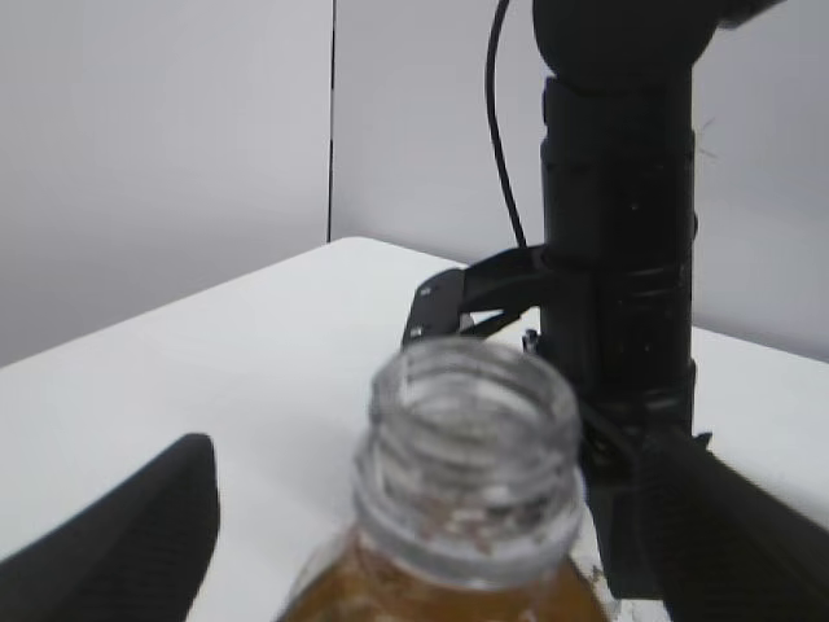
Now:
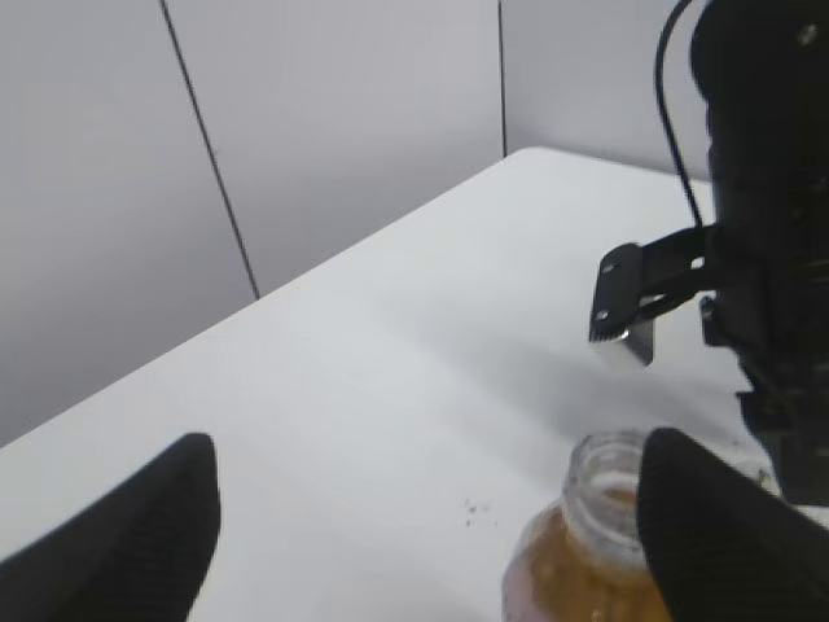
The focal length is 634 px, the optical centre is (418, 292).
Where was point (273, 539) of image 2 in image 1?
out of view
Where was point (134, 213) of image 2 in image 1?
out of view
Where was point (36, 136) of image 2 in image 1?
out of view
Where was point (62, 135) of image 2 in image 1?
out of view
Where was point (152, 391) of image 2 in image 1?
out of view
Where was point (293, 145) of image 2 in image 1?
out of view
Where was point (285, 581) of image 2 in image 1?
out of view
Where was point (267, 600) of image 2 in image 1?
out of view
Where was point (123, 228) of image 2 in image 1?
out of view
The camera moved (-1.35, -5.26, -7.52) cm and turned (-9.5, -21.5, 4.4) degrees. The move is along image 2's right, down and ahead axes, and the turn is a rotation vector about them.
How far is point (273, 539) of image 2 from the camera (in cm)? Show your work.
Match in image 1: out of view, so can't triangulate
Estimated depth ≈ 35.6 cm
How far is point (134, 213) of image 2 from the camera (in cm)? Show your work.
Match in image 1: out of view, so can't triangulate
Estimated depth ≈ 53.0 cm
